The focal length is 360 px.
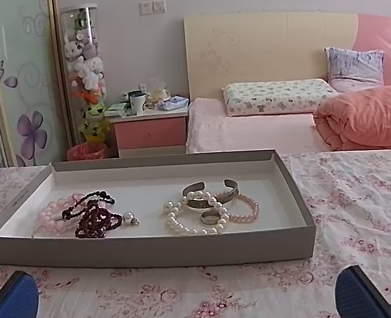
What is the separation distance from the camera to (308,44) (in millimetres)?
2184

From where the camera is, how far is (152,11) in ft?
7.262

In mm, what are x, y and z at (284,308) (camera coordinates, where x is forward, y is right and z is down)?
(251, 68, 113)

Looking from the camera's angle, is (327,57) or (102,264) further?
(327,57)

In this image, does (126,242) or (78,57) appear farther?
(78,57)

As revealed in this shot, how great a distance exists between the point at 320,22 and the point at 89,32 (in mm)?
1484

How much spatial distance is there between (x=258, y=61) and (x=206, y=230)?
80.10 inches

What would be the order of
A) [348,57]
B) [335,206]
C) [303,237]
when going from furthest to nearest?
[348,57]
[335,206]
[303,237]

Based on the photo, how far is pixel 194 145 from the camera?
1580 mm

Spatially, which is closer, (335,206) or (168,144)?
(335,206)

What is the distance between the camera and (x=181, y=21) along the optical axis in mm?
2234

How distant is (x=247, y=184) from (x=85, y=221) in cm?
20.7

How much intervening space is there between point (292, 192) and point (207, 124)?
1465 millimetres

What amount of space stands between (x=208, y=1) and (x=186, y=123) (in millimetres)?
836

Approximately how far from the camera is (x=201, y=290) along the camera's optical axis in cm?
27.9

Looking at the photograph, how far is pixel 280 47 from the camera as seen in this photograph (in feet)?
7.220

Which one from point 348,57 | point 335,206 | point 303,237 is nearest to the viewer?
point 303,237

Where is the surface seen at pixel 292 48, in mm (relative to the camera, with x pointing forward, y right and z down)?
(2198, 627, -718)

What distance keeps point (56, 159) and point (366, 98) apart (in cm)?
184.0

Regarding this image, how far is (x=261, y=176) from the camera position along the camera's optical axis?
1.568 ft

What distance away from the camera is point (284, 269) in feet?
0.969

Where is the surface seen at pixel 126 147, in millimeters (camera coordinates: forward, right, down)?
(2152, -419, -72)

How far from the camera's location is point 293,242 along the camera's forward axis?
297 millimetres
